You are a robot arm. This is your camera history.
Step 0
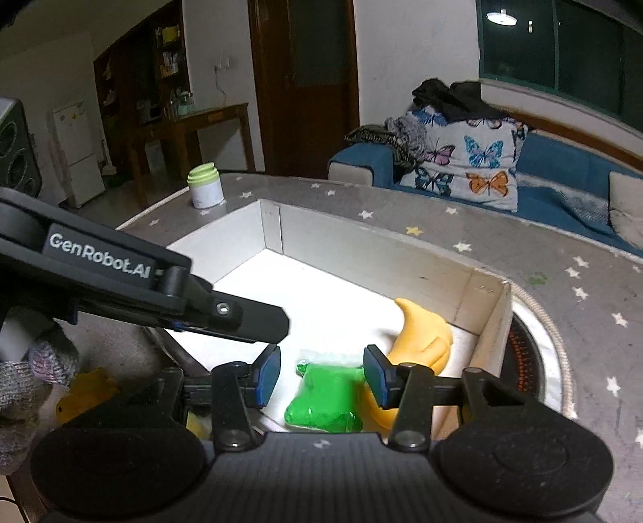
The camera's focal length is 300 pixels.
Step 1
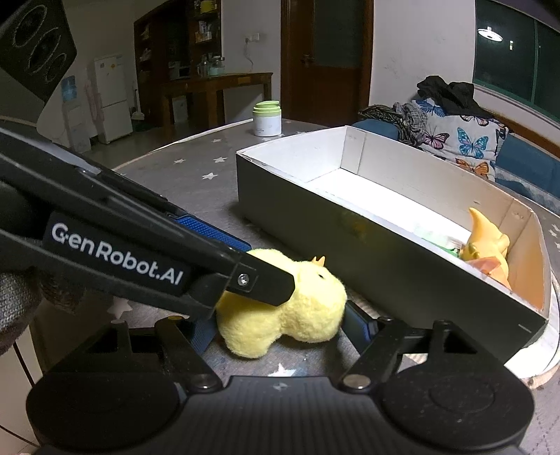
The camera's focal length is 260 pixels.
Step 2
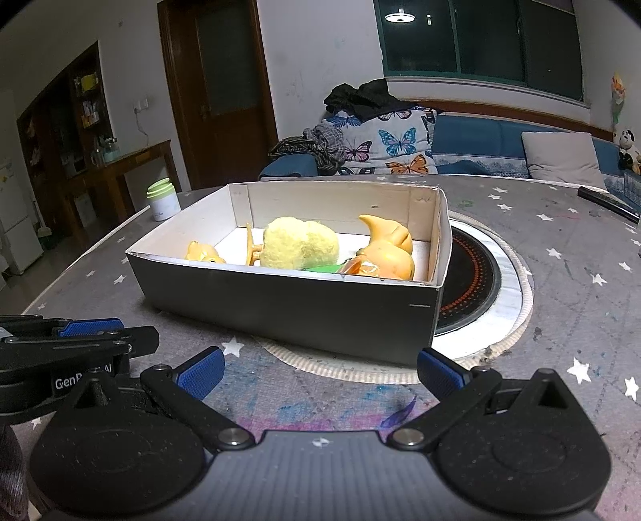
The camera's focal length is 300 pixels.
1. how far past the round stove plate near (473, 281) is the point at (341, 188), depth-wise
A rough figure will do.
68 millimeters
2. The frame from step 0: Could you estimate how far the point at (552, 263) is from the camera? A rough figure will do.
328 millimeters
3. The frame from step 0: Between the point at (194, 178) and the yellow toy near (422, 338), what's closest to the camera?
the yellow toy near (422, 338)
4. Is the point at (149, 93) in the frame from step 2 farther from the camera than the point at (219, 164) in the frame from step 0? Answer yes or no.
no
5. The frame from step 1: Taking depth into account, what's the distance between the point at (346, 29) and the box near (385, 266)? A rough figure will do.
2420 millimeters
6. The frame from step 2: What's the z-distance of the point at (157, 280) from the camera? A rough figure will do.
247 millimeters
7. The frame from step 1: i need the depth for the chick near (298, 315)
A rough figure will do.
122 millimeters
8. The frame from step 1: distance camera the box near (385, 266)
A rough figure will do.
158 millimeters
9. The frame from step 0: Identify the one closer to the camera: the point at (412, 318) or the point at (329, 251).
the point at (412, 318)
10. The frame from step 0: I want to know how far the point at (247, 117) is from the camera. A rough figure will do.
2189 millimeters
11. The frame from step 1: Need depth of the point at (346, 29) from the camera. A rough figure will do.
1639 millimeters
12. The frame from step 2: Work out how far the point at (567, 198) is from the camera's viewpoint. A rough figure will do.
424 millimeters
